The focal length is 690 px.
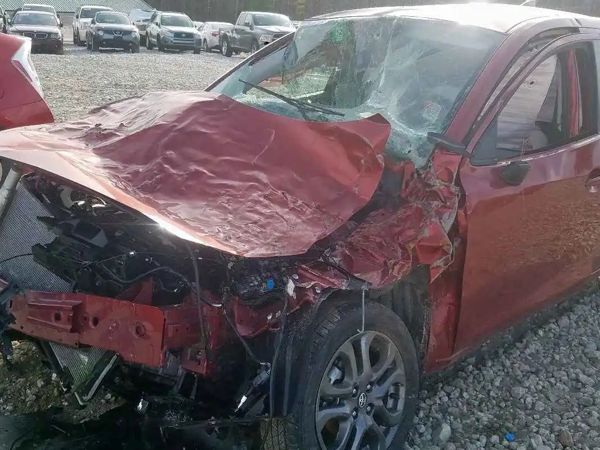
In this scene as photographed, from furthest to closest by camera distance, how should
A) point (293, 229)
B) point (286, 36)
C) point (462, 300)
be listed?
point (286, 36), point (462, 300), point (293, 229)

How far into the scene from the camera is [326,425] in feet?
9.22

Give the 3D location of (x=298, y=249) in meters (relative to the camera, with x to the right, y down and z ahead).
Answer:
(-0.01, 0.09, 2.40)

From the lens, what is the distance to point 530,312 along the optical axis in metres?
3.68

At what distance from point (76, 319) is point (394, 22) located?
2.31 metres

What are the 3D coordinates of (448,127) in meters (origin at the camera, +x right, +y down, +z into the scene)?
(0.67, -0.44, 3.14)

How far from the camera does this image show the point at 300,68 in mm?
3994

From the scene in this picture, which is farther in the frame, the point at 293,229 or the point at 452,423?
the point at 452,423

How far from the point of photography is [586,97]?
150 inches

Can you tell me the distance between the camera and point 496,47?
3392 millimetres

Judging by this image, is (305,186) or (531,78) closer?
(305,186)

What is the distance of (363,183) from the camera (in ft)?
9.30

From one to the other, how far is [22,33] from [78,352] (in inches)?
953

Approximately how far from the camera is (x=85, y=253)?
275 cm

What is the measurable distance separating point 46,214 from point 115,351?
83 centimetres

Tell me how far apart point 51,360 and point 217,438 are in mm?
789

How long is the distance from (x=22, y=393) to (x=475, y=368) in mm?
2390

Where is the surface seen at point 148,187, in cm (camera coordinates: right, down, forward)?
(-58, -14, 264)

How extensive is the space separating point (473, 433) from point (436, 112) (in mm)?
1527

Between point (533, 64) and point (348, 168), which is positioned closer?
point (348, 168)

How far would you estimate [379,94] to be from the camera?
3.51 m

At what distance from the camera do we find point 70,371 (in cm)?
285

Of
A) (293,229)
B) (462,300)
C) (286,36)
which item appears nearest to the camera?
(293,229)
